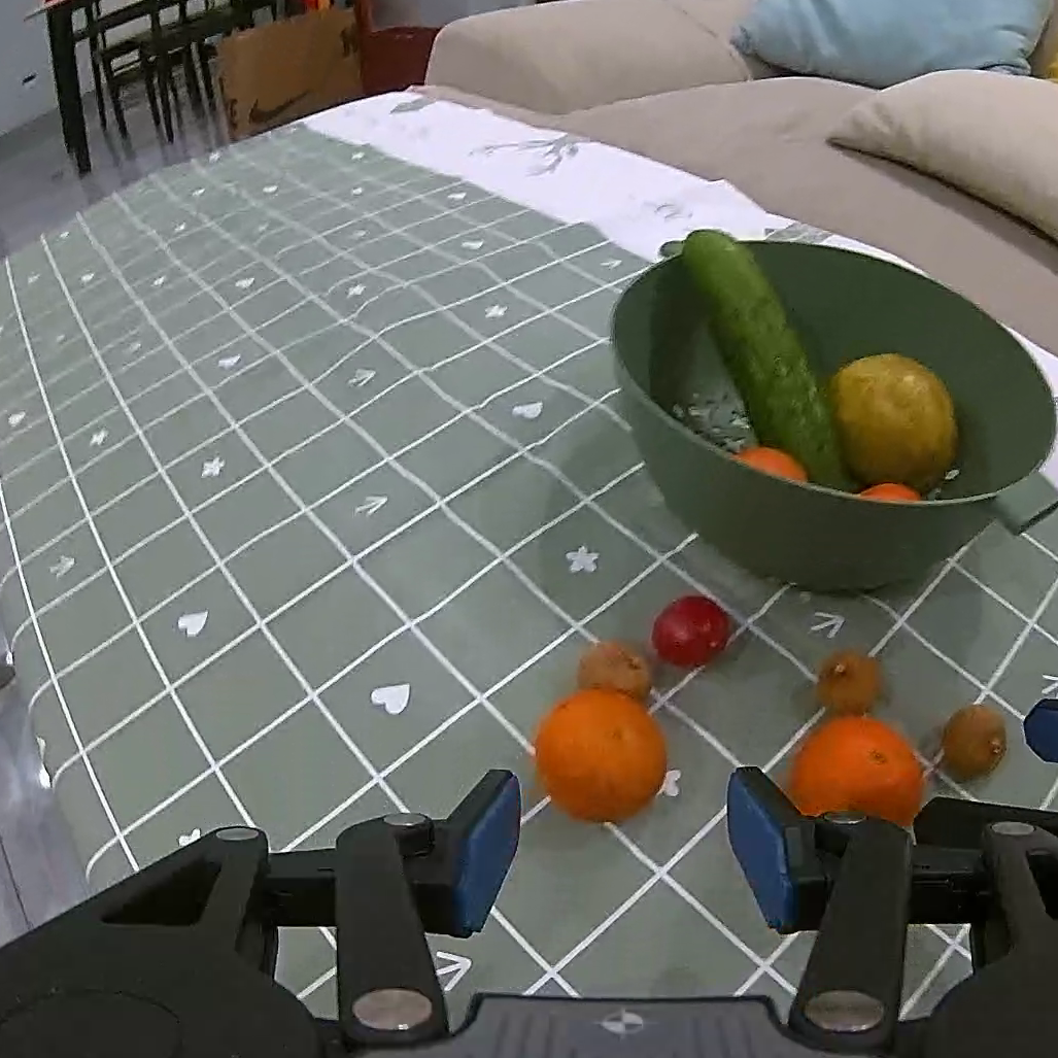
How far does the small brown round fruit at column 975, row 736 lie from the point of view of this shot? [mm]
Its depth is about 255 millimetres.
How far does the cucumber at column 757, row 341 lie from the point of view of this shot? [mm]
Its depth is about 321 millimetres.
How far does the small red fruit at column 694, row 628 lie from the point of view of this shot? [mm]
Its depth is about 283 millimetres.
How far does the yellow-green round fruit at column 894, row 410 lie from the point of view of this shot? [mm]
Its depth is about 318 millimetres.
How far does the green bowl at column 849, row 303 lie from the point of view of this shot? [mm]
Its depth is about 370 millimetres.
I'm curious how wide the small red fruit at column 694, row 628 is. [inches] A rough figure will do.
About 1 inch.
